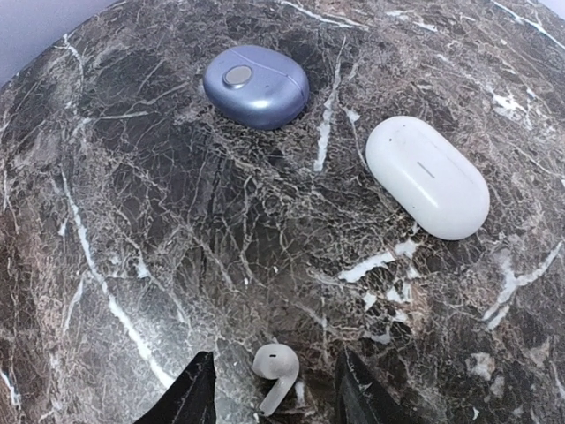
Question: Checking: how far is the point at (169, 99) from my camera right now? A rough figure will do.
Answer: About 19 cm.

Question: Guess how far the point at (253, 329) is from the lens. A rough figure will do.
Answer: The depth is 12 cm.

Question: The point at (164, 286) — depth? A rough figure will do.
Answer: Maybe 14 cm.

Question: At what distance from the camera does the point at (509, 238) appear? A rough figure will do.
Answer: That's 12 cm.

